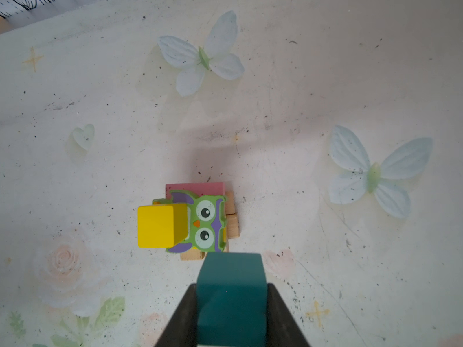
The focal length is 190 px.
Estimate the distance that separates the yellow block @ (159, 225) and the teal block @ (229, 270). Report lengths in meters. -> 0.079 meters
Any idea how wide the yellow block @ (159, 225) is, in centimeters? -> 3.8 centimeters
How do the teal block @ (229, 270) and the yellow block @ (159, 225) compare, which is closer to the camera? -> the teal block
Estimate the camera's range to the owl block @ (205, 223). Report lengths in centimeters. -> 17.3 centimeters
